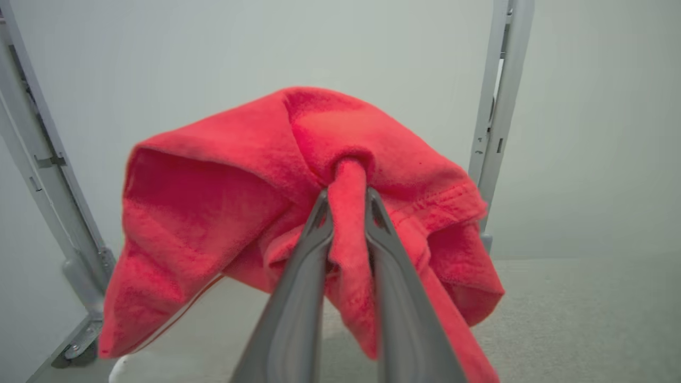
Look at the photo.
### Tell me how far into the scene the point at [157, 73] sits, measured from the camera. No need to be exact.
21 inches

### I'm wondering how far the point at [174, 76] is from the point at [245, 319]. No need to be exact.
20 inches

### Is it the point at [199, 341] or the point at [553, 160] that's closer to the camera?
The point at [199, 341]

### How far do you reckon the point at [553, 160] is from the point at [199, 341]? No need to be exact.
31 inches

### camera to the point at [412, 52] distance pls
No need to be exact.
20 inches

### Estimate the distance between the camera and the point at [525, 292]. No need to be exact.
14 inches

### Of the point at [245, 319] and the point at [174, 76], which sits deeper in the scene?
The point at [174, 76]

